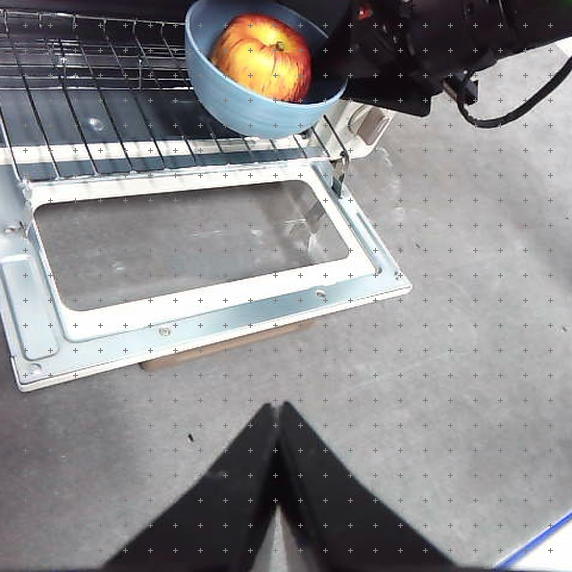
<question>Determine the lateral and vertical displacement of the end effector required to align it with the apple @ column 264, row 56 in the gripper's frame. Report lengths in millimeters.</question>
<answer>left 11mm, up 88mm</answer>
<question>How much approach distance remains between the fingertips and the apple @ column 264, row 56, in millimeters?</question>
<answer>287mm</answer>
